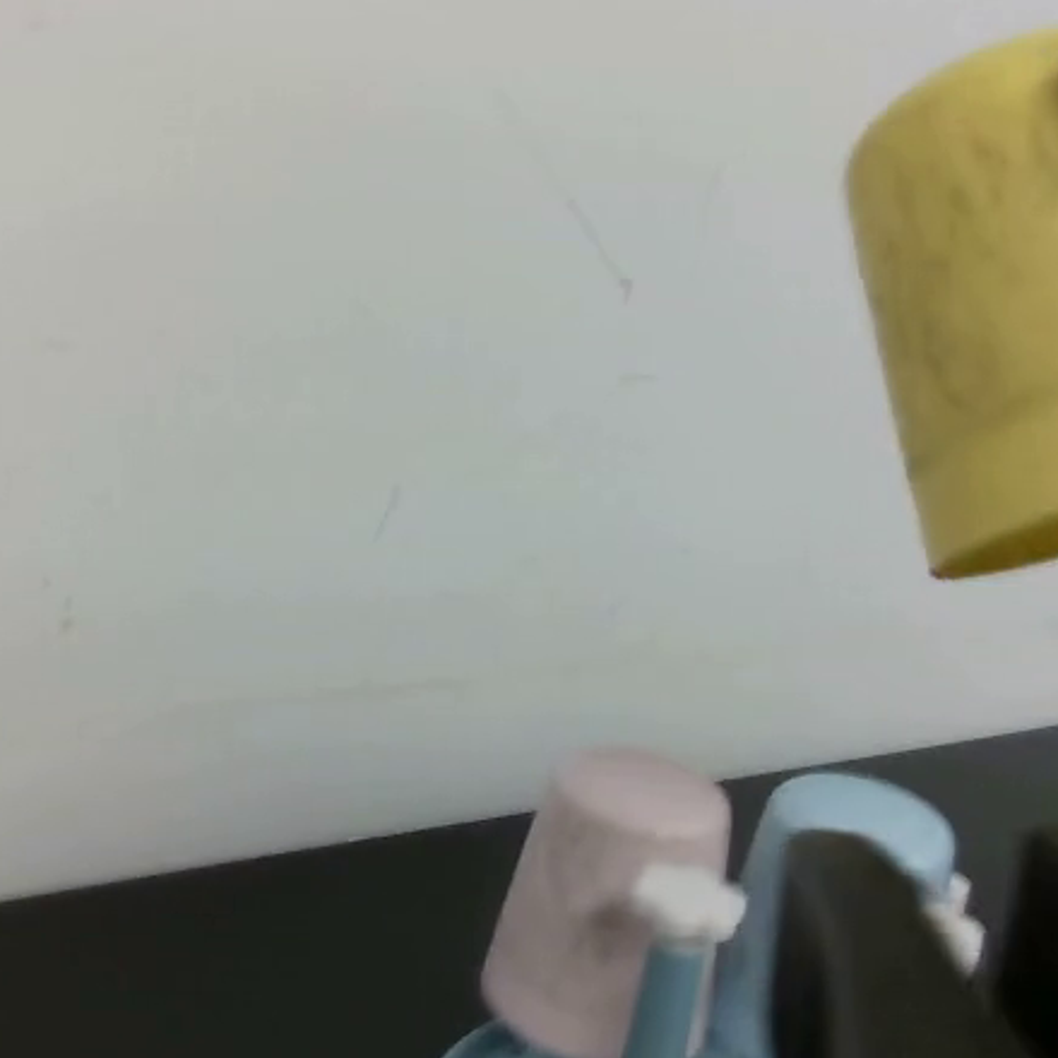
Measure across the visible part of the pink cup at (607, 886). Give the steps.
True size ≈ 10.7 cm
Edge pixels: (529, 1043), (669, 763)
Size in pixels = √((669 - 529)² + (1043 - 763)²) = 313 px
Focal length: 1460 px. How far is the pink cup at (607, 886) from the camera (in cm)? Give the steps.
Depth = focal length × true size / size in pixels = 1460 × 10.7 / 313 = 49.9 cm
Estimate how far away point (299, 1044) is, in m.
0.585
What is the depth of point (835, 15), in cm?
69.5
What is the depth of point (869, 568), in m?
0.866
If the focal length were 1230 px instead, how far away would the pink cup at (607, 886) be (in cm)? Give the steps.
Depth = focal length × true size / size in pixels = 1230 × 10.7 / 313 = 42.0 cm
